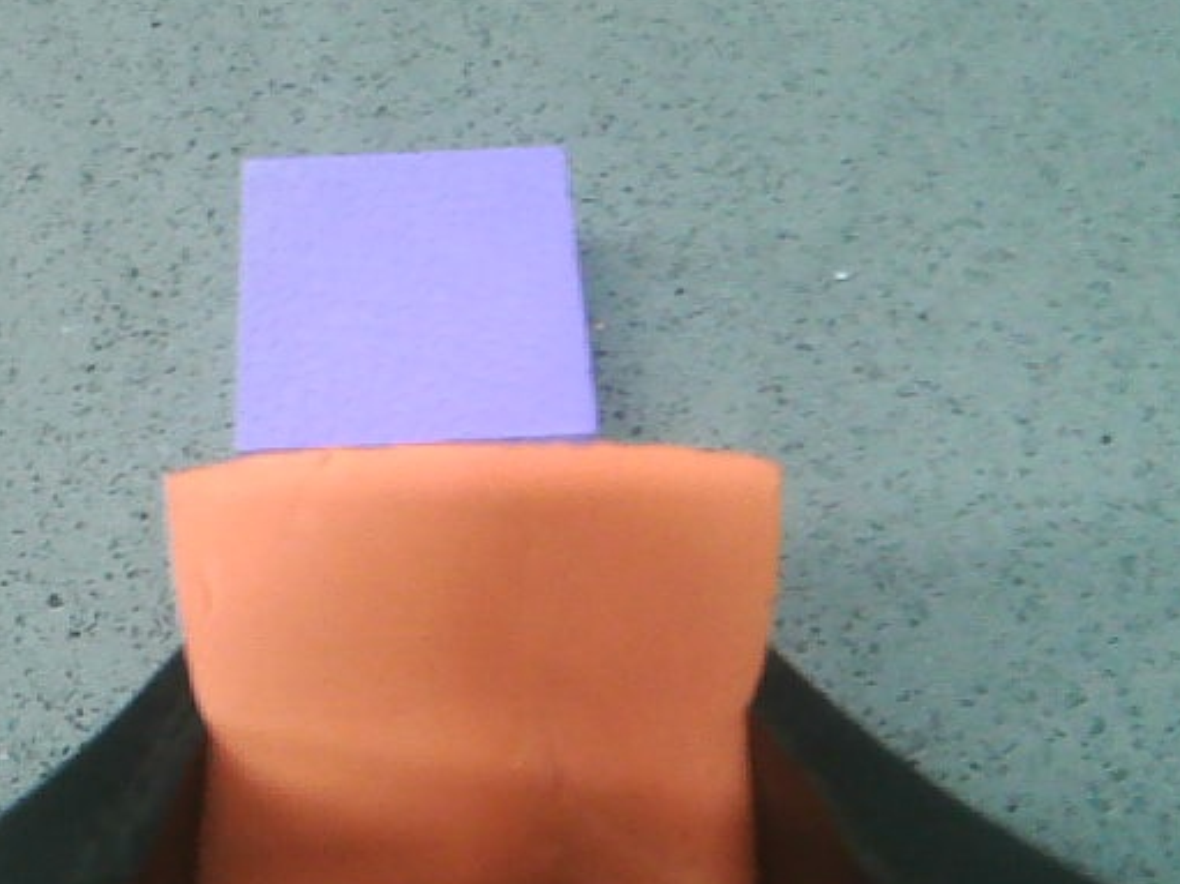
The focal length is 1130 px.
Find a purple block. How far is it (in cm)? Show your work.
Position in the image: (412, 301)
Edges: (242, 305), (581, 291)
Size in the image = √((581 - 242)² + (305 - 291)²) = 339 px
Real size ≈ 5.9 cm
Distance = focal length · real size / size in the image = 1130 · 5.9 / 339 = 19.7 cm
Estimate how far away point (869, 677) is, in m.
0.226
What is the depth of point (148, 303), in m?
0.270
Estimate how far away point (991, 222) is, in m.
0.274
